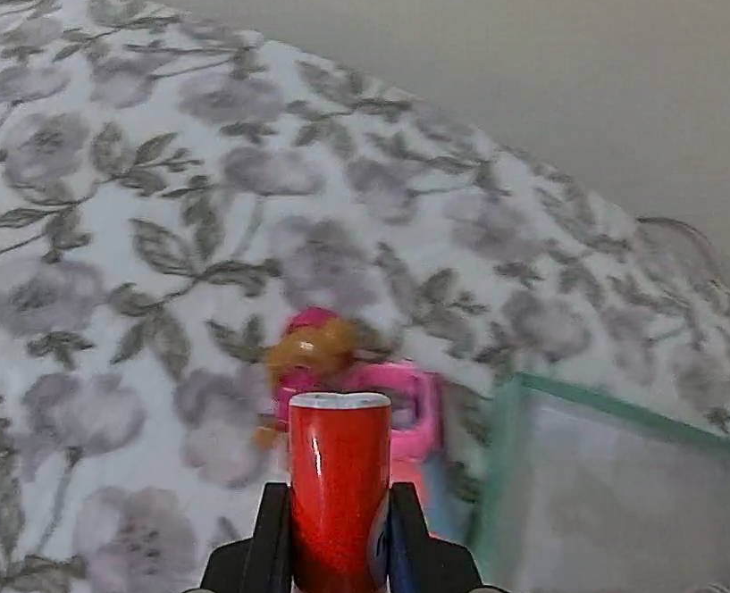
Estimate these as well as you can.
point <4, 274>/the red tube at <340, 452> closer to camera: the red tube at <340, 452>
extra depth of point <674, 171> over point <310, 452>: 33.5 centimetres
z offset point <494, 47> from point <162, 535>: 17.7 centimetres
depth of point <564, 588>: 27.1 centimetres
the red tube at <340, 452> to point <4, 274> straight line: 26.9 centimetres
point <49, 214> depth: 29.6 centimetres
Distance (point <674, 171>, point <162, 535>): 48.7 centimetres
